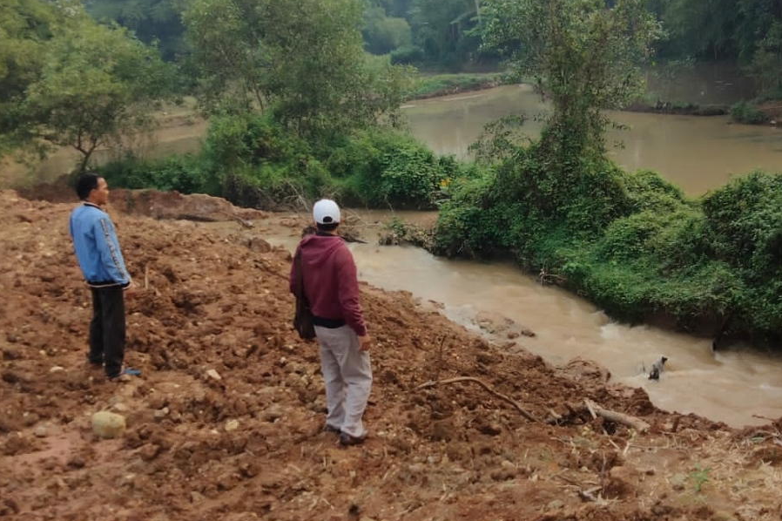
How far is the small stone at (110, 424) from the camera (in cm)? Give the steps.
Edges: (90, 424), (126, 424)
Physical size ≈ 24.0 cm
Apparent size = 126 − 90 = 36 px
Focal length ≈ 710 px
Distance from the camera = focal length × physical size ÷ apparent size = 710 × 24.0 ÷ 36 = 473.3 cm
